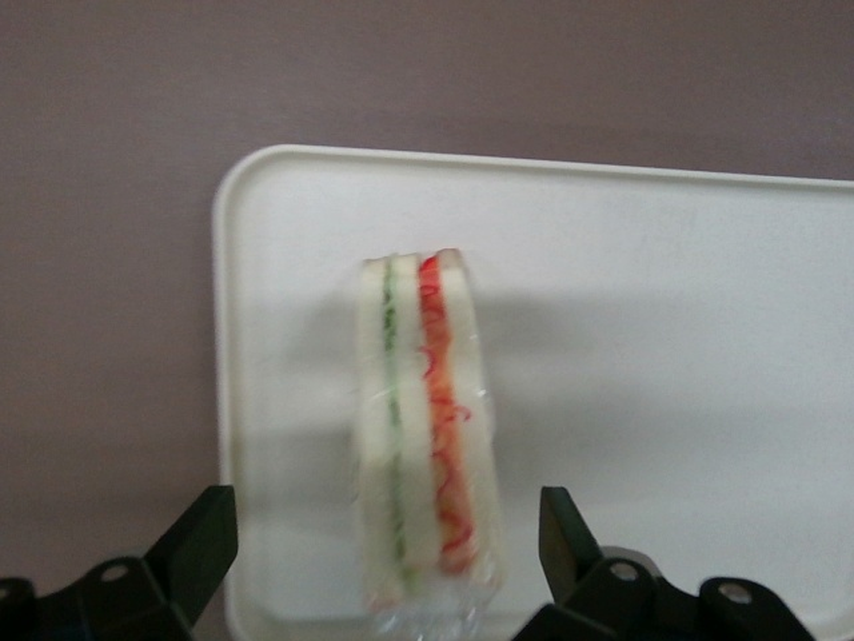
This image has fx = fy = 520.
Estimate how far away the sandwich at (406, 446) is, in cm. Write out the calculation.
True size ≈ 4.9 cm
Edges: (355, 450), (492, 440)
Size in the image = sqrt((492 - 355)^2 + (450 - 440)^2) = 137 px
Distance = focal length * true size / size in the image = 520 * 4.9 / 137 = 18.6 cm
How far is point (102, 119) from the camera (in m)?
0.231
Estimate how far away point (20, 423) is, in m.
0.251
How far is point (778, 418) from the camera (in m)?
0.291
